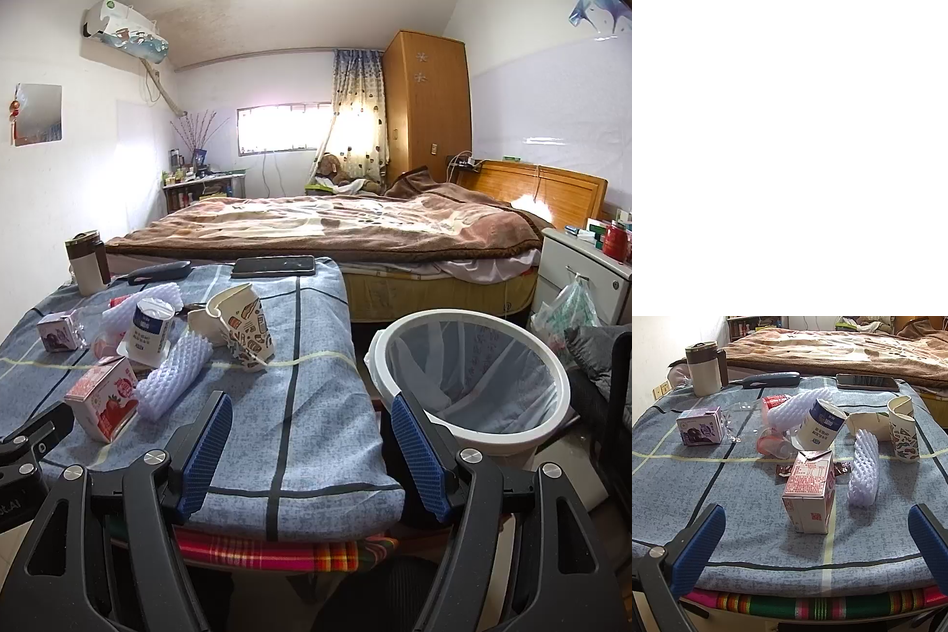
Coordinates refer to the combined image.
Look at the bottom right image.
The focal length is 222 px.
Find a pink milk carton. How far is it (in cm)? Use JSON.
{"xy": [810, 496], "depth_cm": 17.8}
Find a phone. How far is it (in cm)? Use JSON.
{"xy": [867, 382], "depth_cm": 53.9}
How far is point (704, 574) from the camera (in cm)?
14.6
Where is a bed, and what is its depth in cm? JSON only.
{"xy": [873, 353], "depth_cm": 114.5}
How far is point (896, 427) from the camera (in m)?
0.270
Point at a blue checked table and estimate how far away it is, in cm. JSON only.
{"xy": [651, 492], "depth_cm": 23.5}
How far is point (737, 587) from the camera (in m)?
0.142
